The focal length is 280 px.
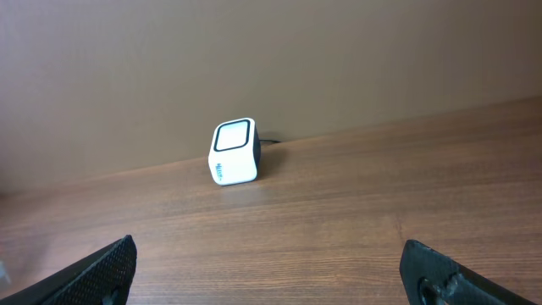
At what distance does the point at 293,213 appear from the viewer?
0.40 metres

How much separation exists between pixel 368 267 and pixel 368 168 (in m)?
0.20

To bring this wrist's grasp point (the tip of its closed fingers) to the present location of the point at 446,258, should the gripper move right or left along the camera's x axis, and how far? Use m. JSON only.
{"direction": "right", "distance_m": 0.050}

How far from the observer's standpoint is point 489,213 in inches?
12.18

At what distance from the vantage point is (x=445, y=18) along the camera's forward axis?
1.583 feet

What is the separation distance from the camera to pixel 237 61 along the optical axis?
570mm

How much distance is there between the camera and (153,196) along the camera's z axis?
1.880ft

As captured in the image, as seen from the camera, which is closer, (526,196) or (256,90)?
(526,196)

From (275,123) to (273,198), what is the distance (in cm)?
22.2

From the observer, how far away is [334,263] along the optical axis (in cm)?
30.6

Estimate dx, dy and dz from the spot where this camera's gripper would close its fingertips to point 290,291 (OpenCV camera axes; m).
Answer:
(0.023, 0.113, 0.195)

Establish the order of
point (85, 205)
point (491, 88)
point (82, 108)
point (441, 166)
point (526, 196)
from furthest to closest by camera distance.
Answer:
1. point (82, 108)
2. point (85, 205)
3. point (491, 88)
4. point (441, 166)
5. point (526, 196)

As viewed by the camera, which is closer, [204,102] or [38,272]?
[38,272]

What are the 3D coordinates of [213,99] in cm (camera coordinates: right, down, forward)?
(-12.3, -11.7, 61.7)

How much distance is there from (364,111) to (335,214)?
0.29 m

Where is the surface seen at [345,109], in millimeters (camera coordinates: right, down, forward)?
(163, -89, 586)

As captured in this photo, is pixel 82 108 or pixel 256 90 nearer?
pixel 256 90

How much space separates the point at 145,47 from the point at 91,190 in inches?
15.25

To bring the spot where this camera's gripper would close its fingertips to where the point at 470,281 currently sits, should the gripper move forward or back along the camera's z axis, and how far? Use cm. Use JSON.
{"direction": "back", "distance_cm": 3.0}

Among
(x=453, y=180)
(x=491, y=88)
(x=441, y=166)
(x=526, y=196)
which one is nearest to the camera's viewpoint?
(x=526, y=196)

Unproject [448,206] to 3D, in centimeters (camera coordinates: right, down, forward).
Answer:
(22.2, 6.8, 33.6)

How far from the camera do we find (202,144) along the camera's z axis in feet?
2.22

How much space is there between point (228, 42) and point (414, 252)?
0.55m

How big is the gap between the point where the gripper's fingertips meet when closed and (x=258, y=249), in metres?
0.28

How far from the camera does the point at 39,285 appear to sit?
0.06 meters

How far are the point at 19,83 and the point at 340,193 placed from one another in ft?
2.60

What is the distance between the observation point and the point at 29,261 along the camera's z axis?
0.48 m
